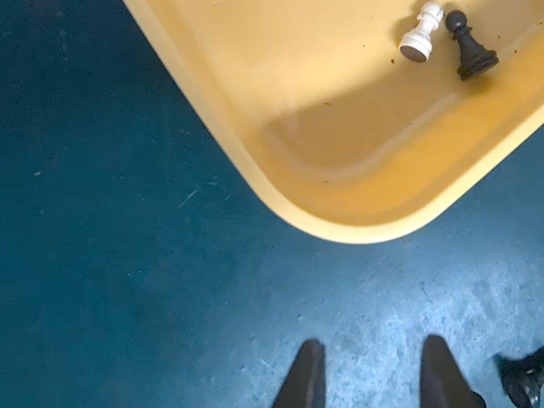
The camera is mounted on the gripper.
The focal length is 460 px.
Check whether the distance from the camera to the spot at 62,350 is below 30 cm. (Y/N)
Y
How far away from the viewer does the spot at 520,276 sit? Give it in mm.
235 mm
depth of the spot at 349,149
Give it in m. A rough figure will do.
0.22 m
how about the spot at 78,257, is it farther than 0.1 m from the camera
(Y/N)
Y
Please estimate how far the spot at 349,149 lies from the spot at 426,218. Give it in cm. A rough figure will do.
7 cm
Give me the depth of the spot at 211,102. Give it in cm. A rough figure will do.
15 cm
